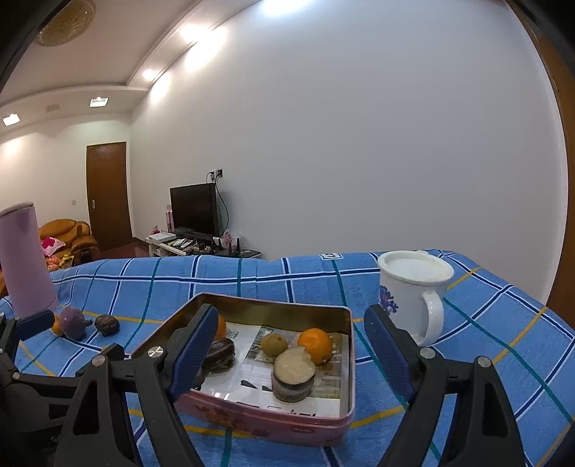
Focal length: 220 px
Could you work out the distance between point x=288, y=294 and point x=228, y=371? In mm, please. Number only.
147

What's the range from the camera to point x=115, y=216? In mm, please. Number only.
3282

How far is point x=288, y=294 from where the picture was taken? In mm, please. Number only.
319

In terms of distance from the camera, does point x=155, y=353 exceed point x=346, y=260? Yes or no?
no

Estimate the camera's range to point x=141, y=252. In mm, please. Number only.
3126

